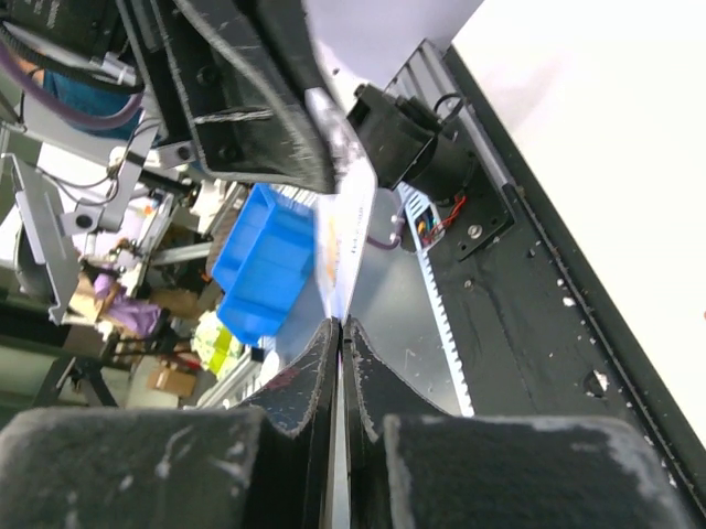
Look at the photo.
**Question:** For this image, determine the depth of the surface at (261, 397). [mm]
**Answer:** The depth is 81 mm.

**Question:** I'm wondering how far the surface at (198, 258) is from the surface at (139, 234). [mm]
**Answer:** My estimate is 511 mm.

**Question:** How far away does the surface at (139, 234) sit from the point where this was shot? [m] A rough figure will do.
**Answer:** The camera is 3.22 m from the surface at (139, 234).

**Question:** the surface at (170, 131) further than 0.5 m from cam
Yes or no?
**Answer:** no

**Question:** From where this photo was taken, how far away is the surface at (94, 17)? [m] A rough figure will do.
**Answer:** About 0.20 m from the camera.

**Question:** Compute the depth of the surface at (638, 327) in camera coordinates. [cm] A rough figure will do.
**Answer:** Estimated at 28 cm.

